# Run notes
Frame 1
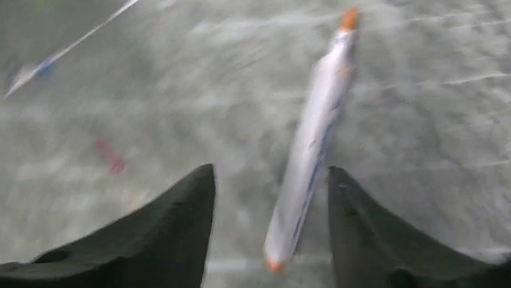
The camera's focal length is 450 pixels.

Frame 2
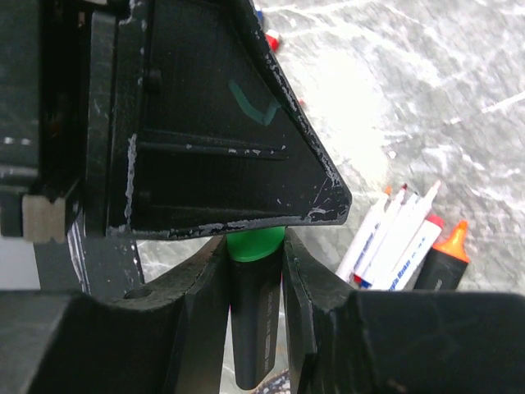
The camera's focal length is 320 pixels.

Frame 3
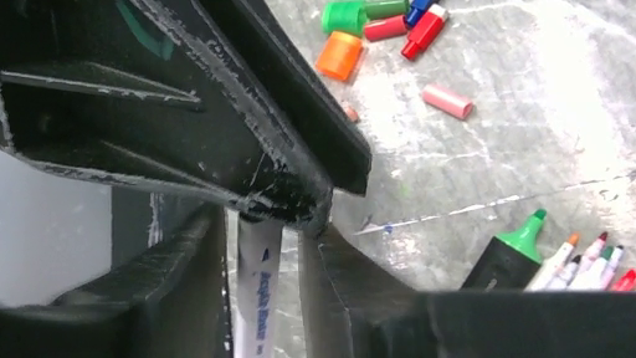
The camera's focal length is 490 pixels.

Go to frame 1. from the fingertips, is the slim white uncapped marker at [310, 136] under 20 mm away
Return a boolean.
False
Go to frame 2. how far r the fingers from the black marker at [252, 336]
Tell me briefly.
Straight-line range from the fingertips to the black marker at [252, 336]: 44 mm.
